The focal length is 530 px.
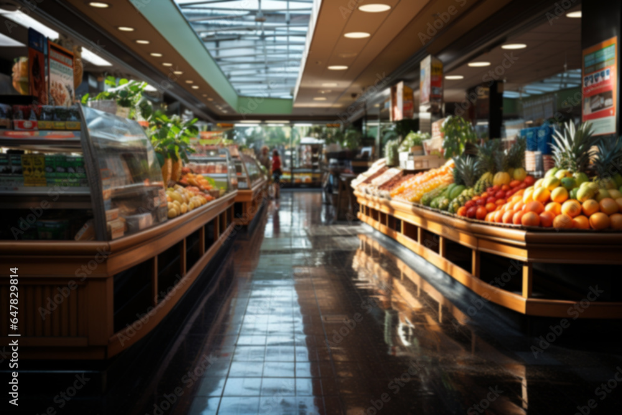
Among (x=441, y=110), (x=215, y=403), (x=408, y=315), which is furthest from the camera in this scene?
(x=441, y=110)

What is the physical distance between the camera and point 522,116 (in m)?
12.3

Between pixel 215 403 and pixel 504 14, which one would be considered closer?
pixel 215 403

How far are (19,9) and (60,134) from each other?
3784mm

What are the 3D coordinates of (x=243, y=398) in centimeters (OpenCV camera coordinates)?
(-35, 98, 270)

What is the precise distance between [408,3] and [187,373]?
5.05m

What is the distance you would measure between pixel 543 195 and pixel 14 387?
145 inches

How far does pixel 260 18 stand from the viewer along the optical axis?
35.1ft

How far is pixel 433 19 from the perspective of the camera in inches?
273

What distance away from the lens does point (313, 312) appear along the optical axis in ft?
14.2

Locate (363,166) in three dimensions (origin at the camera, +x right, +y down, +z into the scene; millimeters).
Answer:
(1378, -1077, 13789)

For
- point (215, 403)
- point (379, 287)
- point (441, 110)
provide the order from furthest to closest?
point (441, 110), point (379, 287), point (215, 403)

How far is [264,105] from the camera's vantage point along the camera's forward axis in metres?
22.4

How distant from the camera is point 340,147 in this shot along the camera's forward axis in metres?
17.7

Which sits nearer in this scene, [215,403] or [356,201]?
[215,403]

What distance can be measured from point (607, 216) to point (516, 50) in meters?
5.32

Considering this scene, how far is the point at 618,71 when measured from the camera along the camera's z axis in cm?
437

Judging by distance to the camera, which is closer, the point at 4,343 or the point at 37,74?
the point at 4,343

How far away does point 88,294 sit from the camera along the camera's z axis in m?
2.76

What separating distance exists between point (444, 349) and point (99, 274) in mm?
2199

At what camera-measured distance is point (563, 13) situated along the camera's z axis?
18.3ft

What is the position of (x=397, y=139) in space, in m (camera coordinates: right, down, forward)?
(1.78, -1.39, 10.77)

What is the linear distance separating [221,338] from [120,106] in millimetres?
2211
